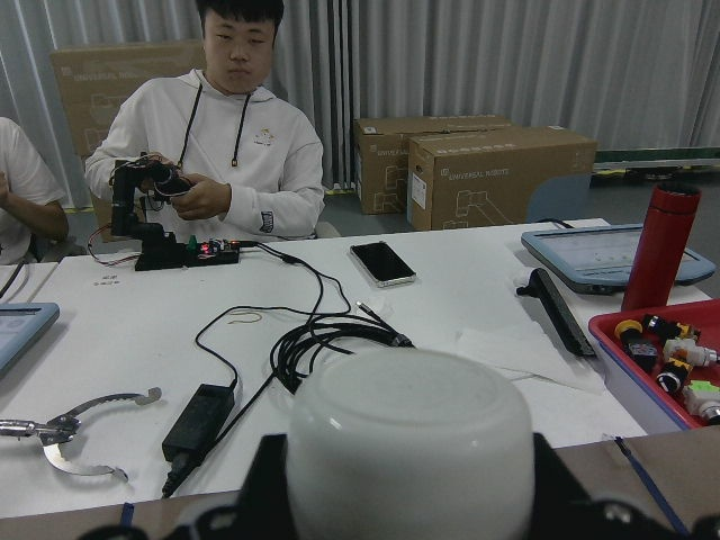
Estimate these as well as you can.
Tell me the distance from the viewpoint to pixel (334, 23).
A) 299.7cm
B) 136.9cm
A
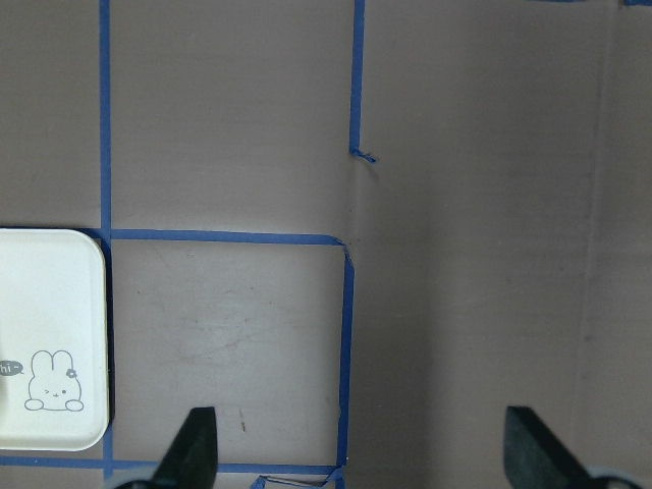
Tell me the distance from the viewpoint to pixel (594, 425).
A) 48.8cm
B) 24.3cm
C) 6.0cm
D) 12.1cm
A
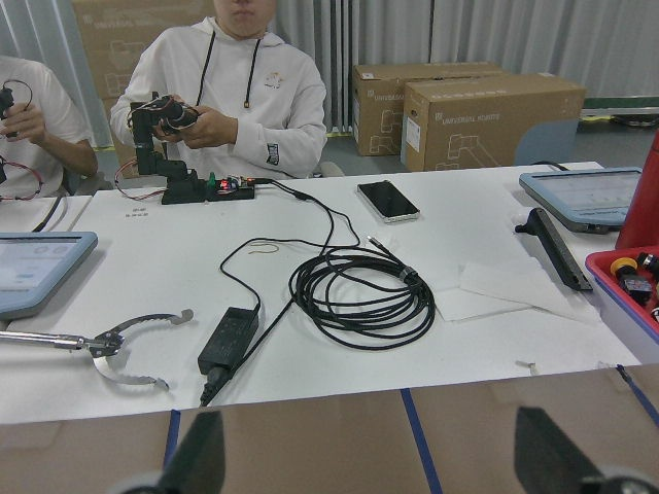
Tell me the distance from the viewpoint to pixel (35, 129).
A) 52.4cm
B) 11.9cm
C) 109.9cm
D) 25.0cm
C
